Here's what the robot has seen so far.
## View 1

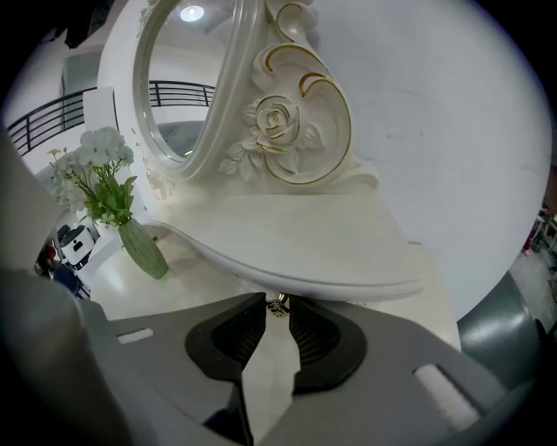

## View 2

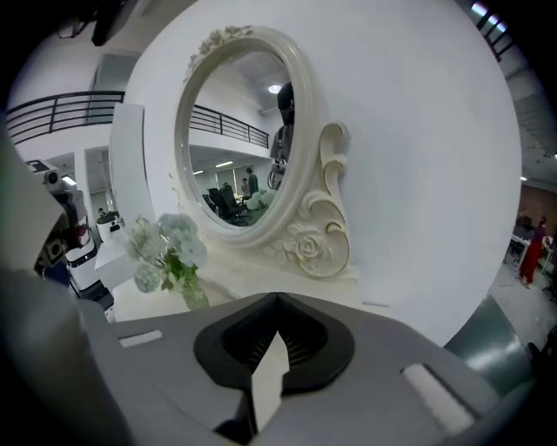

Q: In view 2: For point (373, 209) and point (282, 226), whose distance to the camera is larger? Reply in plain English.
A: Point (282, 226) lies farther out.
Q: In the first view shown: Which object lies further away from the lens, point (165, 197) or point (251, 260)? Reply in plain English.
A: Point (165, 197) is the farther one.
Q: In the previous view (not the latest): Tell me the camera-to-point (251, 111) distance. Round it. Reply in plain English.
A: About 14 cm from the camera.
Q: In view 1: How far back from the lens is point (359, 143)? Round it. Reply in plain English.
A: It's roughly 13 cm from the lens.
